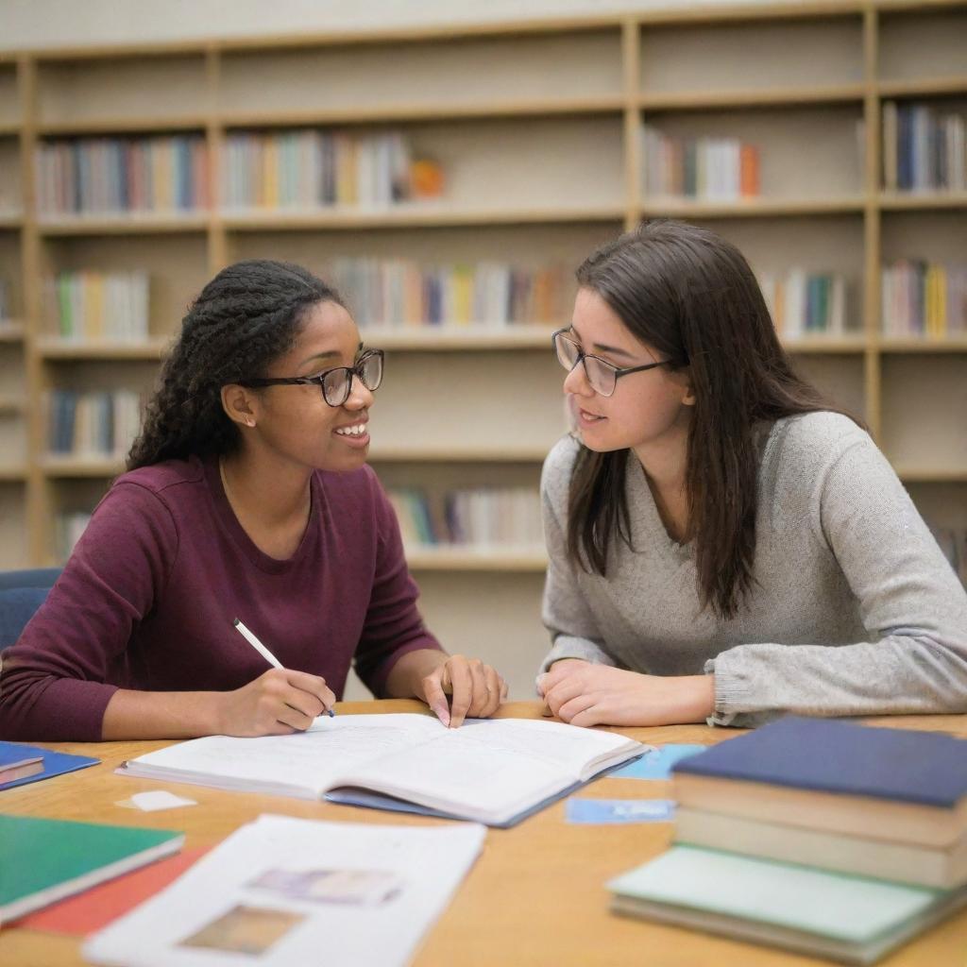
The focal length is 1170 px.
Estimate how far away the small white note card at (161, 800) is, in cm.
112.9
